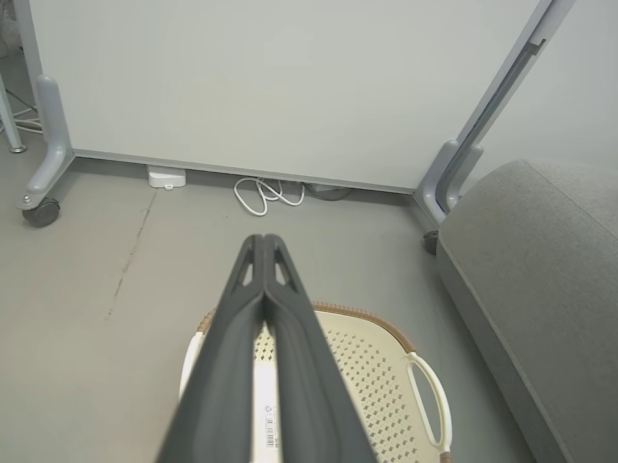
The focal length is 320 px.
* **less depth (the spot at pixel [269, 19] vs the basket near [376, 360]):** the basket near [376, 360]
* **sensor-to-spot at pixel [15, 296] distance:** 19 inches
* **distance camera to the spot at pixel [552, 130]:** 34 inches
